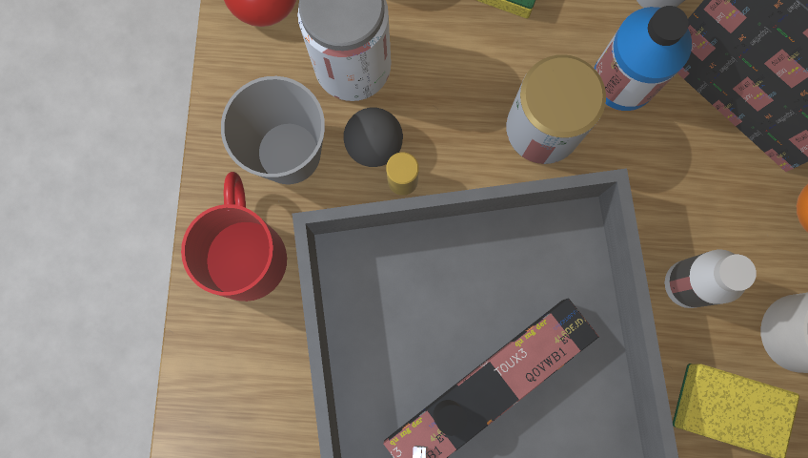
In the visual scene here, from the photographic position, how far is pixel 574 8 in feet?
2.74

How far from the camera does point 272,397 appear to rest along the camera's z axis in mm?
781

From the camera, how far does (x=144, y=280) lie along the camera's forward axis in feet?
5.20

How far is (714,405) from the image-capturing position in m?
0.74

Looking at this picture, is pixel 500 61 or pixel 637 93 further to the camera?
pixel 500 61

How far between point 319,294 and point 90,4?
1168 mm

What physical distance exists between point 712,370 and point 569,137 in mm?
251

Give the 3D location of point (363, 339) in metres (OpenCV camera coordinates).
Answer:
(-0.038, 0.105, 0.786)

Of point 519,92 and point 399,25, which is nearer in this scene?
point 519,92

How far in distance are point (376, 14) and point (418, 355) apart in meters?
0.32

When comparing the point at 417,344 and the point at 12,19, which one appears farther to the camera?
the point at 12,19

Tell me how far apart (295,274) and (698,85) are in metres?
0.43

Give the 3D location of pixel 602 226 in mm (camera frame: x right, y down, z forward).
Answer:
(192, -2, 801)

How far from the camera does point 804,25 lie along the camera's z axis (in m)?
0.62

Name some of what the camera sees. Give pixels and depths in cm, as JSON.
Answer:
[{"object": "bottle", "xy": [709, 279], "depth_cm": 69.8}, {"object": "mug", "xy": [233, 249], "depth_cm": 79.8}]

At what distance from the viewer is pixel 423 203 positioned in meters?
0.73

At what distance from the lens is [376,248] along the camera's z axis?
798 millimetres

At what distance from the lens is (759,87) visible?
73.3 cm
